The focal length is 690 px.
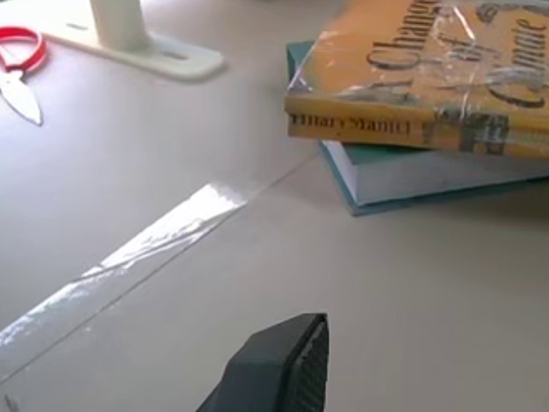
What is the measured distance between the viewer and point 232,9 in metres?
0.589

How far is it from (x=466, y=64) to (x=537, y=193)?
0.079 meters

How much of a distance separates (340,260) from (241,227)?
0.181ft

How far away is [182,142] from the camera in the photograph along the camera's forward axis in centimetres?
41.6

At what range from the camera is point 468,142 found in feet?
1.062

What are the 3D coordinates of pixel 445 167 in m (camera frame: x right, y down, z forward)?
(0.088, -0.020, 0.348)

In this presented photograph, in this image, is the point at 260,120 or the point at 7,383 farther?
the point at 260,120

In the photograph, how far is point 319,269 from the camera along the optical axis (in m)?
0.316

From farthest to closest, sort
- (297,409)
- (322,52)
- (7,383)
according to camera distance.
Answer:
(322,52), (7,383), (297,409)

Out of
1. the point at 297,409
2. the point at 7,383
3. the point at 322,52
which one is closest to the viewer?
the point at 297,409

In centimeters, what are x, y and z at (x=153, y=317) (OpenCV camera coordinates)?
(-5.1, 4.8, 30.0)

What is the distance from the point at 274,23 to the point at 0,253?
299 mm

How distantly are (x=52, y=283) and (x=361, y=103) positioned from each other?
16.5 cm

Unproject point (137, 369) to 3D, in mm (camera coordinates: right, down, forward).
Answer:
(-54, 65, 277)

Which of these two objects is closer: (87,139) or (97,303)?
(97,303)

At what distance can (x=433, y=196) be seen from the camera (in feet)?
1.171

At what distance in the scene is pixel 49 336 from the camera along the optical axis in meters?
0.295

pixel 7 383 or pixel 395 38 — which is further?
pixel 395 38

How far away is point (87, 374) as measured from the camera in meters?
0.277

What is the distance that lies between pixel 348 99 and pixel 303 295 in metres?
0.102

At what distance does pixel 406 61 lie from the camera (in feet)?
1.225

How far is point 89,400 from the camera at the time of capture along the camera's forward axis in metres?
0.266
